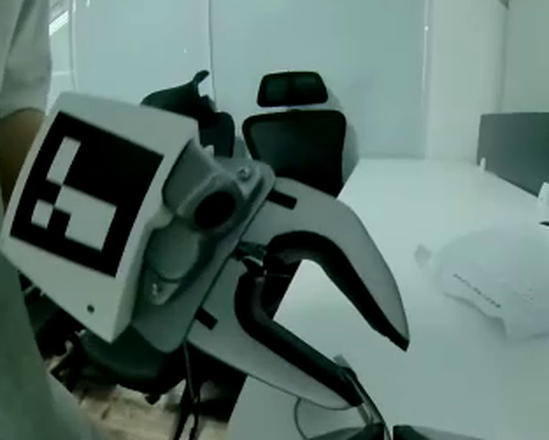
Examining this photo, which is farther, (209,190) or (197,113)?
(197,113)

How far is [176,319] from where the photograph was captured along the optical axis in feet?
0.430

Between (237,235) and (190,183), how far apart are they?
35 mm

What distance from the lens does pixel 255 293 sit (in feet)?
0.464

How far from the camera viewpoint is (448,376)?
0.146 metres

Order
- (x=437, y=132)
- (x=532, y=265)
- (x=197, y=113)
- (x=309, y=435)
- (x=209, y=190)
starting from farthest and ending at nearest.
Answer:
(x=437, y=132), (x=197, y=113), (x=532, y=265), (x=309, y=435), (x=209, y=190)

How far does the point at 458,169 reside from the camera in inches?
40.17

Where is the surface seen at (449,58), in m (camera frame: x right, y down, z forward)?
(0.855, -0.971, 1.222)

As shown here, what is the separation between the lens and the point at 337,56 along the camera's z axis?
1464 millimetres

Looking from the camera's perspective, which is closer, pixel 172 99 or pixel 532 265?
pixel 532 265

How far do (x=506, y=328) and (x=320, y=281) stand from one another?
0.725ft

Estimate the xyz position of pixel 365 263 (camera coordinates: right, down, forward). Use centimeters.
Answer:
(4.7, 2.2, 13.3)

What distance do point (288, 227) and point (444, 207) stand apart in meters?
0.524

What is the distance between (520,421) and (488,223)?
42.3cm

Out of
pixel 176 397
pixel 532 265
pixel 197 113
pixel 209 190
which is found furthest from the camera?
pixel 176 397

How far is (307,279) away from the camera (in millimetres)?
330

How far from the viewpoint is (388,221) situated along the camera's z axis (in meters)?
0.477

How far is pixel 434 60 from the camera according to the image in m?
1.266

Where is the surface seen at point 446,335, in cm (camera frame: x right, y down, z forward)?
(14.8, 10.0, 18.4)

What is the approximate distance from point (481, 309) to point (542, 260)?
0.600ft

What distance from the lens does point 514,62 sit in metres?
0.957

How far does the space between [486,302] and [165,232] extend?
286 mm

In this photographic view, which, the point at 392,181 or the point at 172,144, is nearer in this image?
the point at 172,144
